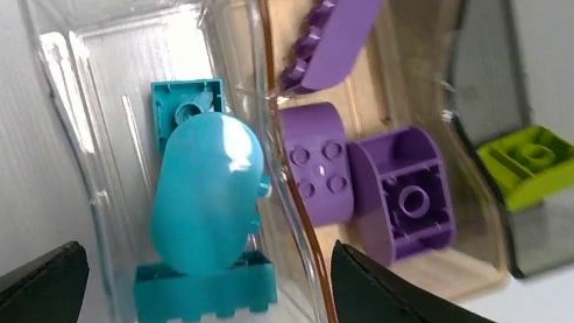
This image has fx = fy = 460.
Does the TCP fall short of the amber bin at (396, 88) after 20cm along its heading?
no
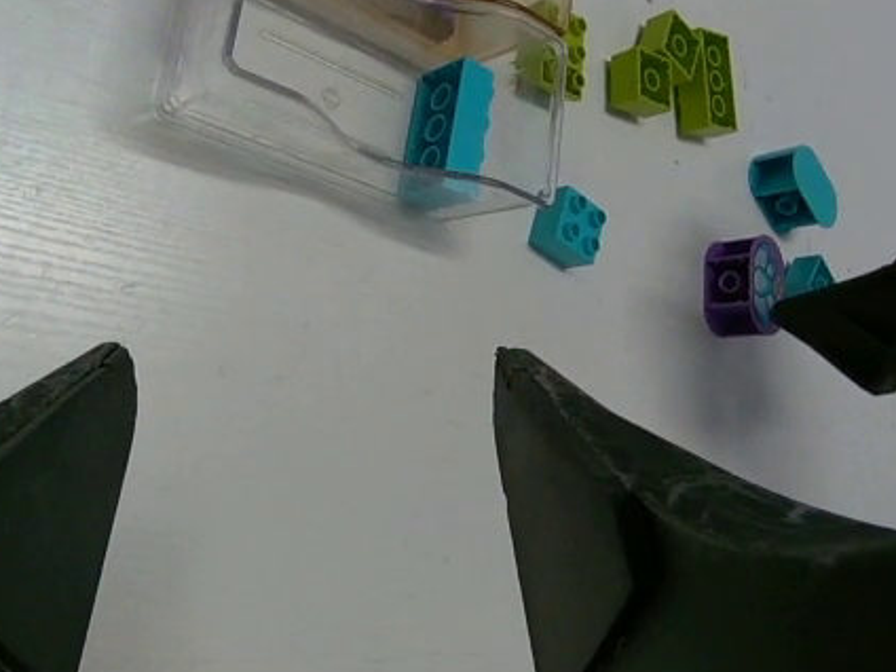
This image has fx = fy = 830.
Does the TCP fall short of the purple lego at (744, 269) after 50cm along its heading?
no
